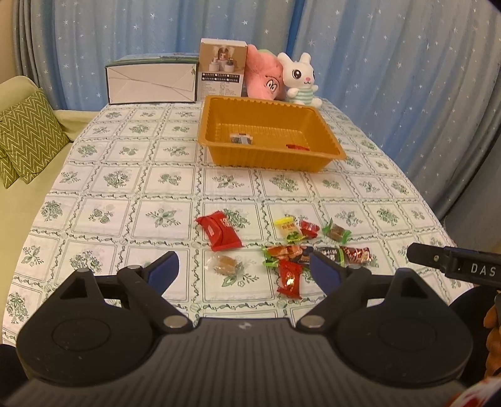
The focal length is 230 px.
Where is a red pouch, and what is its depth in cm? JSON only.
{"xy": [223, 238], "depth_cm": 28.8}
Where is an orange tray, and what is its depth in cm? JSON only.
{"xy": [275, 125], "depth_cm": 54.2}
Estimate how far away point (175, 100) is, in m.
0.603
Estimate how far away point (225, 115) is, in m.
0.520
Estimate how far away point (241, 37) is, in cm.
74.7
